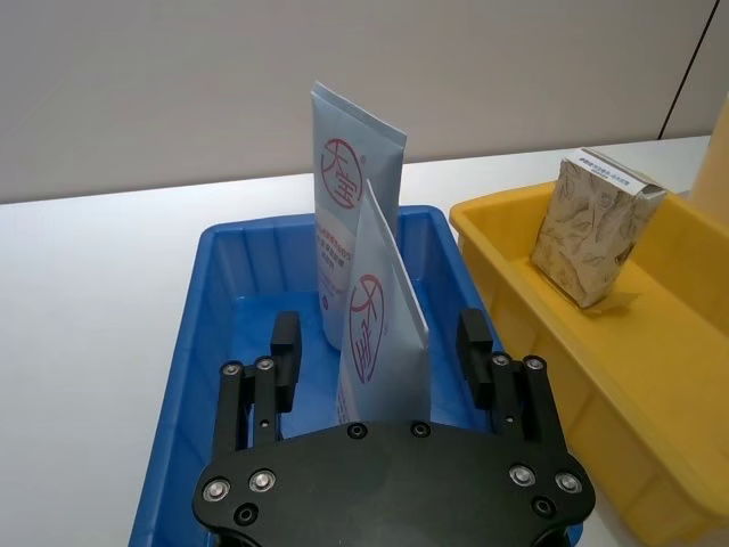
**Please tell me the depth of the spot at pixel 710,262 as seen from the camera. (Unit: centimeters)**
32.4 centimeters

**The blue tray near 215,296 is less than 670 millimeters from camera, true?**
Yep

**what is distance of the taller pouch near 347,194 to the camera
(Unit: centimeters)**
24.5 centimeters

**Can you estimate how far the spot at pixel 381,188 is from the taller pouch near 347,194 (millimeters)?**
27 millimeters

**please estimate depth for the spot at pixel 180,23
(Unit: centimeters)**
38.8 centimeters

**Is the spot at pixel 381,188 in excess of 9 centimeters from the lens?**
Yep

